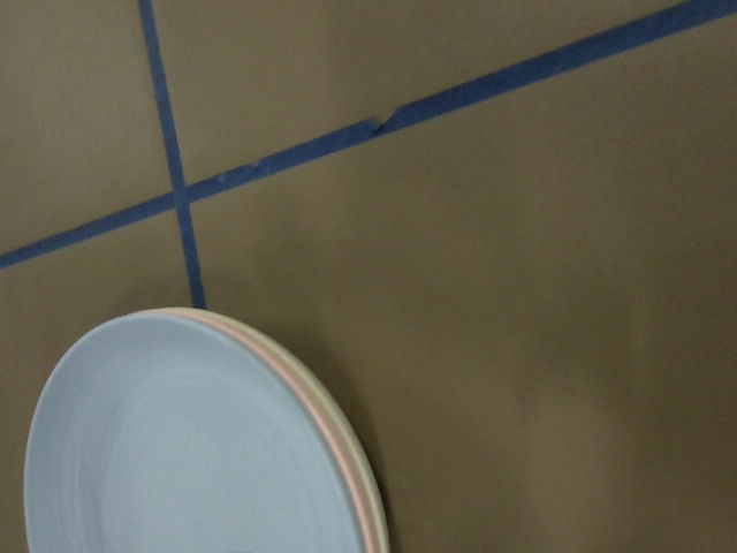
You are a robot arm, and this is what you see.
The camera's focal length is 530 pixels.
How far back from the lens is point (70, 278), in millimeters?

344 millimeters

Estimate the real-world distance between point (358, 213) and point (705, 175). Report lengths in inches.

5.5 inches

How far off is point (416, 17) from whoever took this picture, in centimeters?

23.5 centimeters

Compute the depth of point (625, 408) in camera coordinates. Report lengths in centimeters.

20.6 centimeters

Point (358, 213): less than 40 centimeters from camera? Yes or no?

yes

